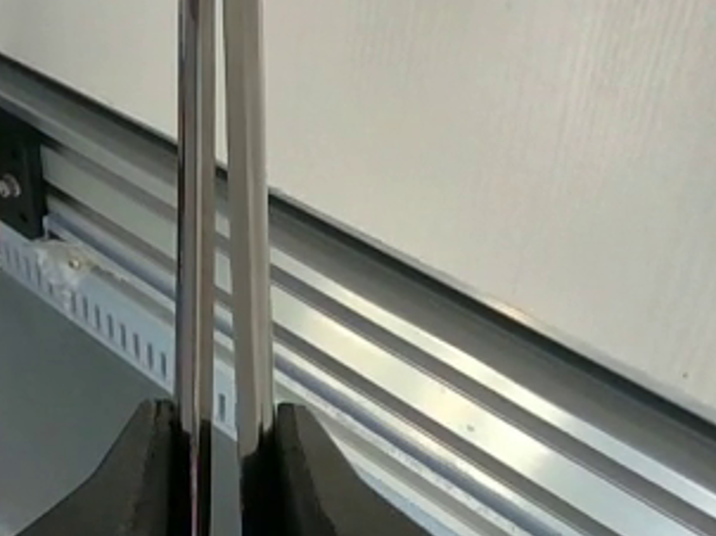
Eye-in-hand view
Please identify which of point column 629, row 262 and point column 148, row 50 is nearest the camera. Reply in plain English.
Point column 629, row 262 sits closer.
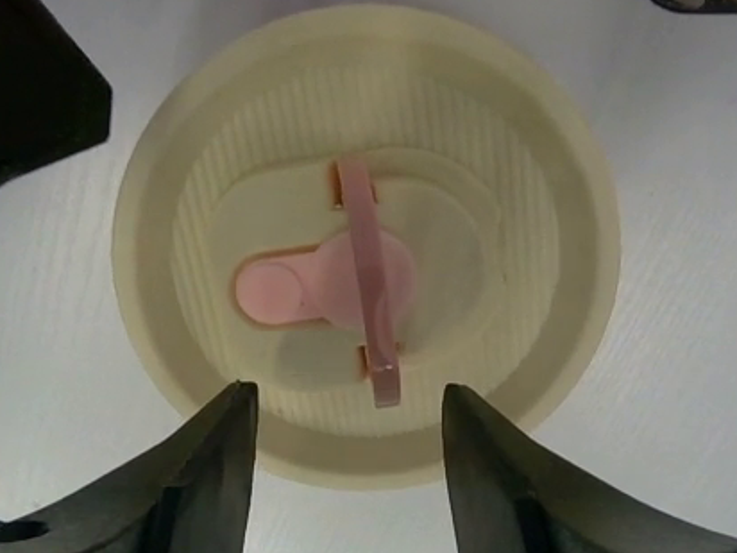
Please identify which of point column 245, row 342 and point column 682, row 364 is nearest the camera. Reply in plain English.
Point column 245, row 342 sits closer.
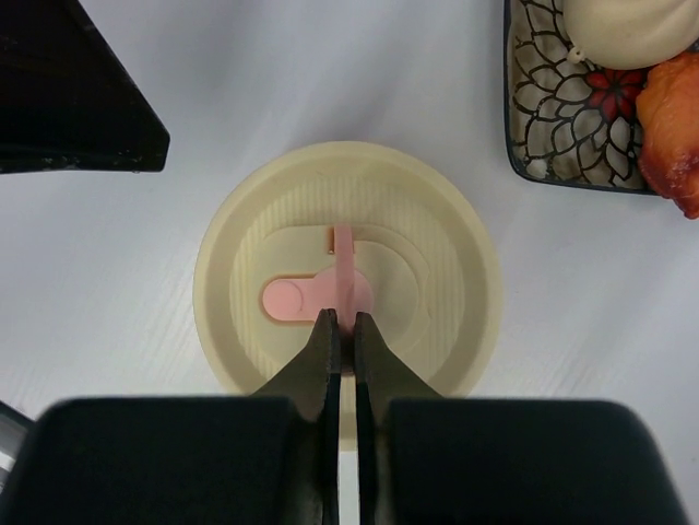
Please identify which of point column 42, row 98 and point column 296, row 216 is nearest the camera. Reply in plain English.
Point column 42, row 98 sits closer.
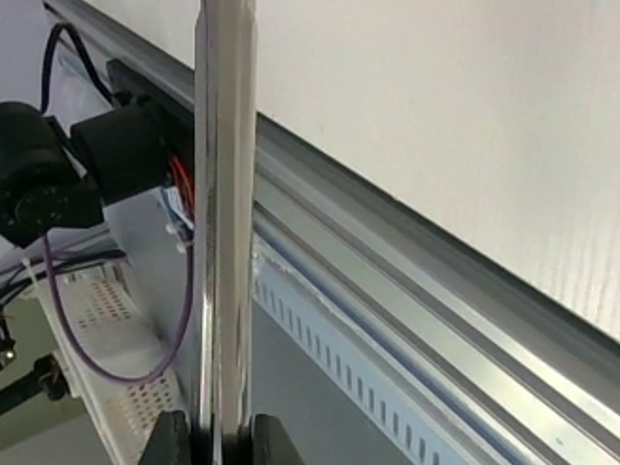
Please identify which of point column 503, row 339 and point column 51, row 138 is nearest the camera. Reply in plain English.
Point column 503, row 339 sits closer.
